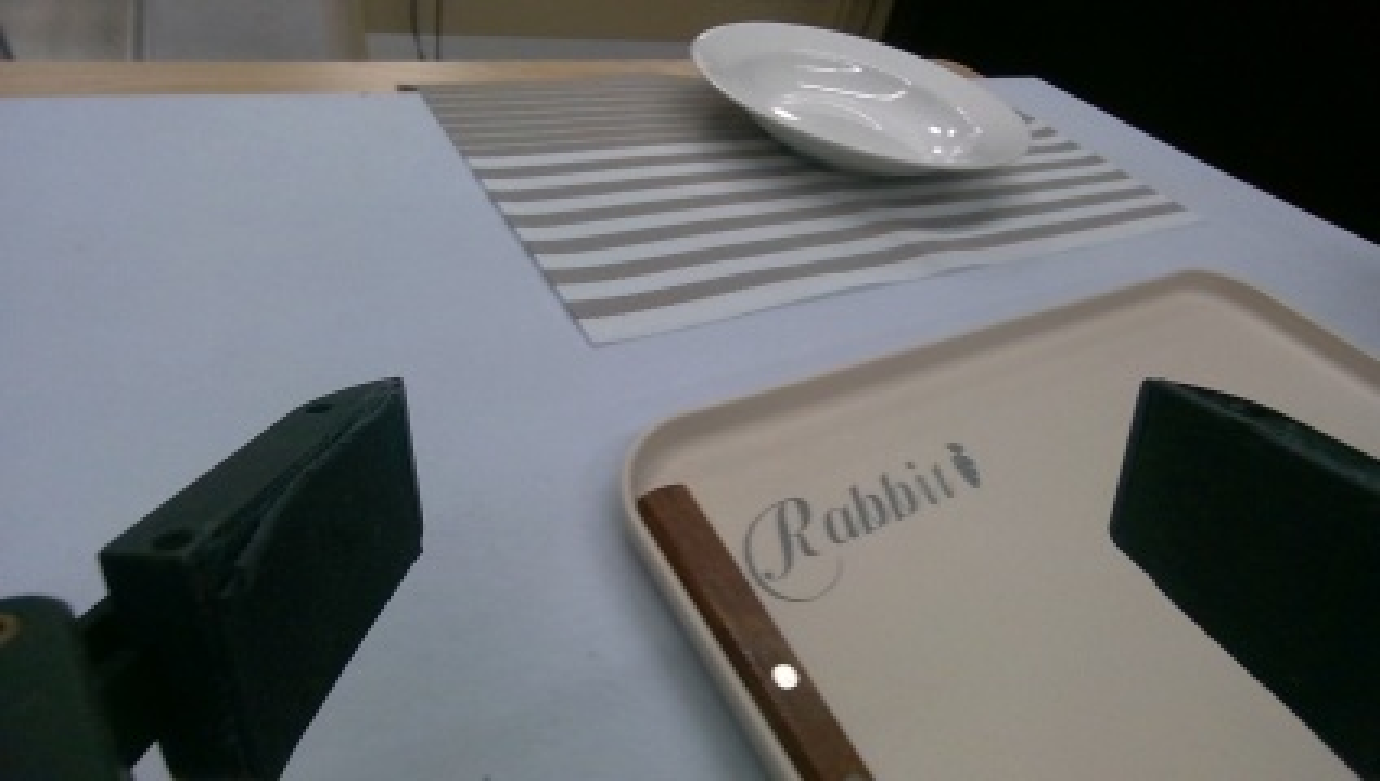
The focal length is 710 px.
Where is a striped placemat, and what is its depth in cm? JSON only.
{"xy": [688, 229], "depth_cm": 33.8}
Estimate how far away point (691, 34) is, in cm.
175.2
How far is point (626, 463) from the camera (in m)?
0.203
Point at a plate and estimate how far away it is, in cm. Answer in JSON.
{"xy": [860, 105], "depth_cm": 48.7}
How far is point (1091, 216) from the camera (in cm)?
44.7
